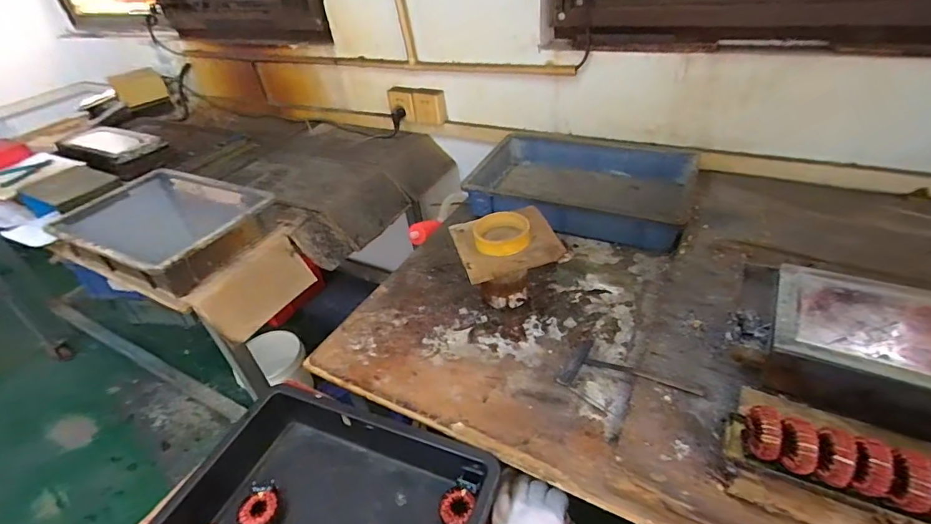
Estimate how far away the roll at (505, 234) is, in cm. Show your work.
Edge pixels: (472, 234), (530, 234)
Real size parallel to the image plane: about 9.2 cm
Apparent size = 530 - 472 = 58 px
Focal length: about 450 px
Depth = focal length * real size / apparent size = 450 * 9.2 / 58 = 71.4 cm
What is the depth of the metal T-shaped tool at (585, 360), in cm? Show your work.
Edge pixels: (556, 380), (702, 393)
Real size parallel to the image plane: about 19.9 cm
Apparent size = sqrt((702 - 556)^2 + (393 - 380)^2) = 147 px
Depth = focal length * real size / apparent size = 450 * 19.9 / 147 = 60.9 cm
